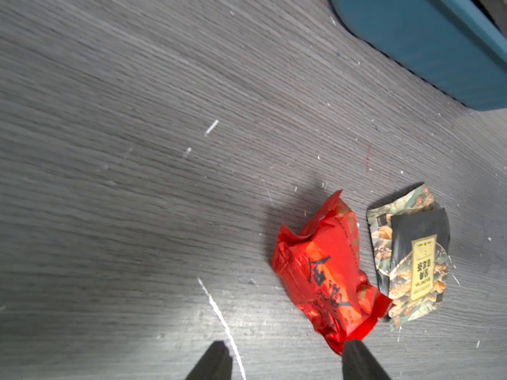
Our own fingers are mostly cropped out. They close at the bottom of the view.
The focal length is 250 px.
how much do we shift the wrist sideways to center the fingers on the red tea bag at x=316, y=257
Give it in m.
right 0.020

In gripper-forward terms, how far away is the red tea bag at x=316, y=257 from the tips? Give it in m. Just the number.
0.048

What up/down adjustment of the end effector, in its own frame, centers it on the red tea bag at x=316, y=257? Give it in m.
up 0.009

